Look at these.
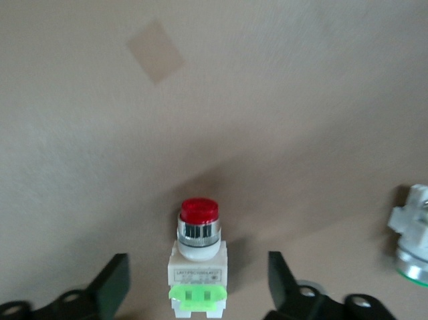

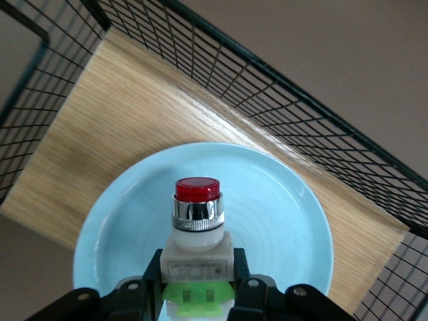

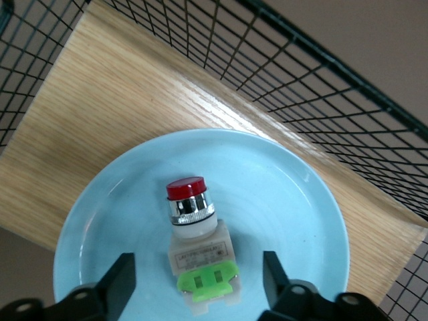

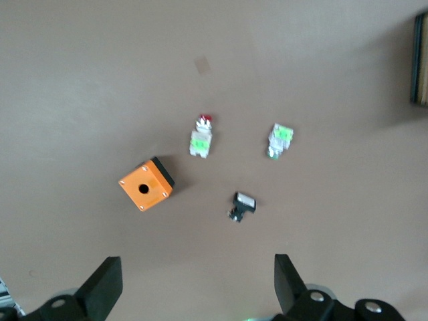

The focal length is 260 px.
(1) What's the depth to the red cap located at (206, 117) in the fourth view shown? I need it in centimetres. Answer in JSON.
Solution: {"result_cm": 50.7}
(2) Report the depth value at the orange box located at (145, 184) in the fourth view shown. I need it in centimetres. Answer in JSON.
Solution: {"result_cm": 52.4}
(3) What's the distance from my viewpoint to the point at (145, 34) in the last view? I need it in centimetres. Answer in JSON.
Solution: {"result_cm": 48.0}
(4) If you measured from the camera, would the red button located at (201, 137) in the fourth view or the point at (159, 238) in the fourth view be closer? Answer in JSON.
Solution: {"result": "red button located at (201, 137) in the fourth view"}
